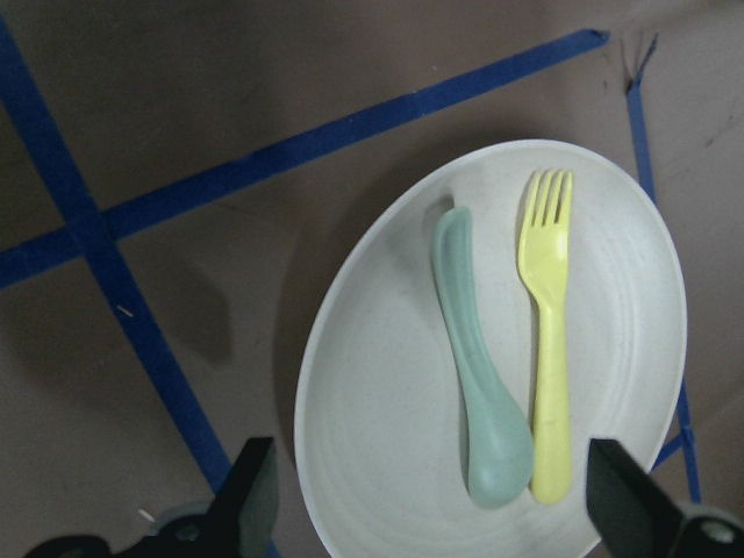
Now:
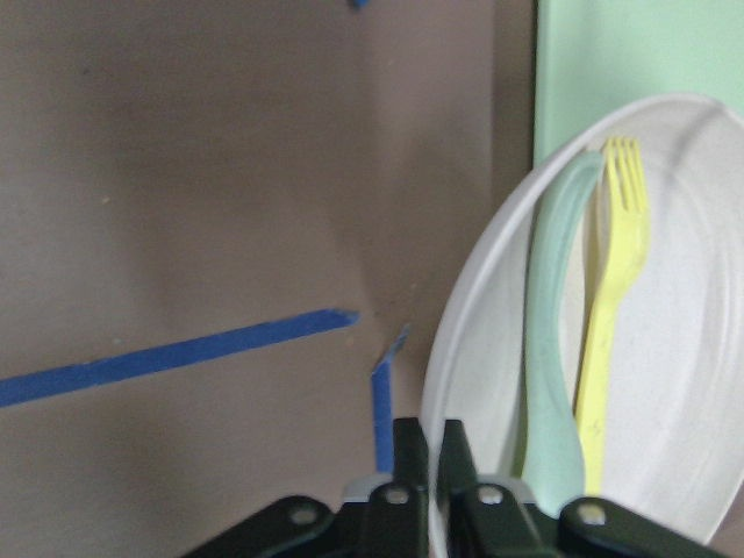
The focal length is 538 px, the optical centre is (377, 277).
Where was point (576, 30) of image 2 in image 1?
out of view
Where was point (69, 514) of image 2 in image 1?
out of view
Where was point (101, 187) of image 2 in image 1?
out of view
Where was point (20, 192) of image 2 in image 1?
out of view
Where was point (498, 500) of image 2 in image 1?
on the gripper
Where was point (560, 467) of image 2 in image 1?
out of view
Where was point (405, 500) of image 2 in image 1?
on the gripper
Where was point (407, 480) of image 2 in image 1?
on the gripper
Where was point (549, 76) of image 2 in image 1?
out of view
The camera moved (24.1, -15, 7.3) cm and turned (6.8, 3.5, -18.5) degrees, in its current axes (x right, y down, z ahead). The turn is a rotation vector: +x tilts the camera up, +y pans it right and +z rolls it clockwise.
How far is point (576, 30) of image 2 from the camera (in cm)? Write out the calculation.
In image 1: out of view, so can't triangulate
Depth ≈ 25.4 cm
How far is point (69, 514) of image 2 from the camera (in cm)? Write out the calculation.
In image 1: out of view, so can't triangulate
Depth ≈ 19.6 cm
